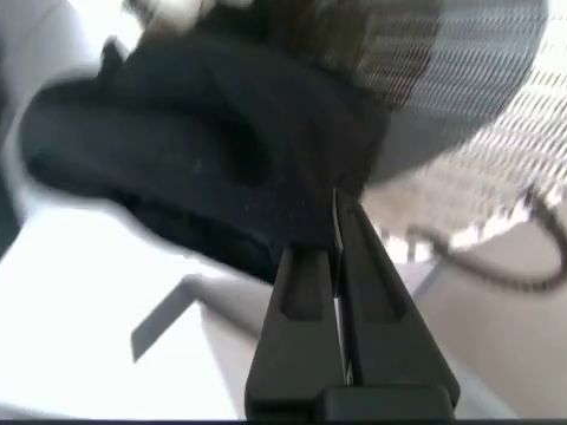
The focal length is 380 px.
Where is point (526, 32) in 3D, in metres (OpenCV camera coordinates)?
(0.309, -0.229, 0.474)

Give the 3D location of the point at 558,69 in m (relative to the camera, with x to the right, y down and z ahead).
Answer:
(0.332, -0.173, 0.449)

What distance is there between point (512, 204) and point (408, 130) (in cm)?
22.9

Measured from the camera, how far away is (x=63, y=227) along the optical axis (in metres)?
0.60

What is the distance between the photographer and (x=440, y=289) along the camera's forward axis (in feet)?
3.28

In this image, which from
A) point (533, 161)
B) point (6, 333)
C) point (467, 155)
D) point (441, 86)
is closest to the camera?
point (533, 161)

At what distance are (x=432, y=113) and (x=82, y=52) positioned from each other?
496 mm

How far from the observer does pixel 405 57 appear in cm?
61.0

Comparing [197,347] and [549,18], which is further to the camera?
[197,347]

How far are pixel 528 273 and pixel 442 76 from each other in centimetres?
58.6

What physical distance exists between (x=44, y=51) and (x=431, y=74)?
549mm

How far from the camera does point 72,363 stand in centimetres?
69.7

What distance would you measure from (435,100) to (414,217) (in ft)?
0.99

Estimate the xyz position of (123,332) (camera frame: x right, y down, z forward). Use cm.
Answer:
(-29.5, 22.2, 71.2)

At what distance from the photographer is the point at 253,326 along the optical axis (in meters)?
0.82

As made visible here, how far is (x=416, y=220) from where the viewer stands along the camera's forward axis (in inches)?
12.89

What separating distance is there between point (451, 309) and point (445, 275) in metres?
0.10

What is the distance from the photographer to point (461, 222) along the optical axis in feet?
1.07

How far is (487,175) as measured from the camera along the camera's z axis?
1.300 ft

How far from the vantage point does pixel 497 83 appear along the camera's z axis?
1.642 ft

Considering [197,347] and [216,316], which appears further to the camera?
[216,316]

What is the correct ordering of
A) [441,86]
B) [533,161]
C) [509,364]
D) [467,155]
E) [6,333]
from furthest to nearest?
[509,364] → [6,333] → [441,86] → [467,155] → [533,161]
